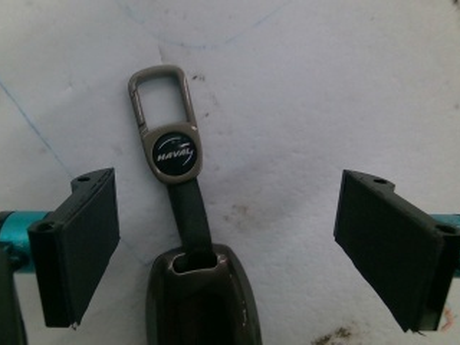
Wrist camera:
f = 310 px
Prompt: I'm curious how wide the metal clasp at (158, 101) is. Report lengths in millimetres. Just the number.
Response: 21

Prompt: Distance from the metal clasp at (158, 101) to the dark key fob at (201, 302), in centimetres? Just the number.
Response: 7.4

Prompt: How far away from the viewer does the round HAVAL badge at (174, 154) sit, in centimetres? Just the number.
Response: 11.1

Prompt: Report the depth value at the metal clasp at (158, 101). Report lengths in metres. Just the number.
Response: 0.118

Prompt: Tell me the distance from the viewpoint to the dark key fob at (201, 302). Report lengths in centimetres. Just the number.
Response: 10.5

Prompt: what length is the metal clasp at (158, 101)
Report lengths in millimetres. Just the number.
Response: 43

